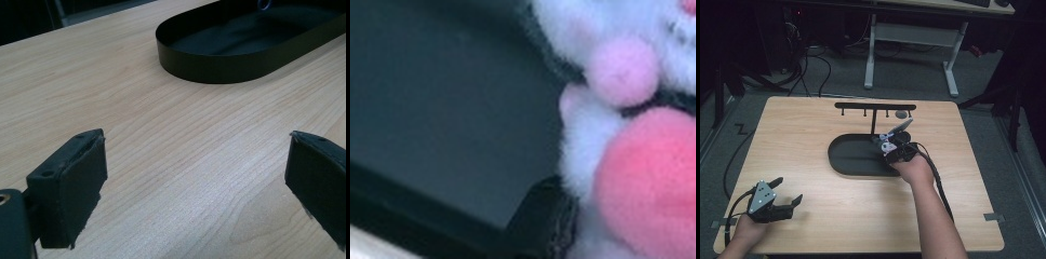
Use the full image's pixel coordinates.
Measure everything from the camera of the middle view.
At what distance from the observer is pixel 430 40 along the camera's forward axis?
0.583 feet

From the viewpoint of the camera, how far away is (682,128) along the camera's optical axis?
0.206 ft

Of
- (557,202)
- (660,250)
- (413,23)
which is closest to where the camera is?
(660,250)

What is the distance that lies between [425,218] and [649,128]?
115mm

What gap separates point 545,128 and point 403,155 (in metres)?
0.044

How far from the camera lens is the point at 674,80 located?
69mm

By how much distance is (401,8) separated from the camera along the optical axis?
0.596 feet

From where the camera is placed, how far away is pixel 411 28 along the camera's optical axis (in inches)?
7.09

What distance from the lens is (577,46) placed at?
77 mm

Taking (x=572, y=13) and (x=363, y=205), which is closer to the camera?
(x=572, y=13)

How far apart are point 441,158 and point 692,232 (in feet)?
0.395

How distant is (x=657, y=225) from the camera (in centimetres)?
6.2

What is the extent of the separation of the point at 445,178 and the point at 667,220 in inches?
4.60

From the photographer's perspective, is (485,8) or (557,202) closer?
(557,202)

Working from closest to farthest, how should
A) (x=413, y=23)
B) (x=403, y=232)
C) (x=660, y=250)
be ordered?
(x=660, y=250) < (x=403, y=232) < (x=413, y=23)

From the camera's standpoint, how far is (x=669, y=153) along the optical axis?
61 millimetres

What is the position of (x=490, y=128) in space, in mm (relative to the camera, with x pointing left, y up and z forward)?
(9, 0, 169)

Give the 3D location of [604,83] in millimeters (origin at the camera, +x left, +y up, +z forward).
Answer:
(-10, 6, 69)

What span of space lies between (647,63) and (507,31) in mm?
108

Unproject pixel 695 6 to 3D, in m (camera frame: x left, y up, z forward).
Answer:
(-0.021, 0.015, 0.066)

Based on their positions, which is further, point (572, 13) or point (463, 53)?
point (463, 53)

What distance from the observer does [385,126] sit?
178 mm

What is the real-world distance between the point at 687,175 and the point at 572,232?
0.028 metres
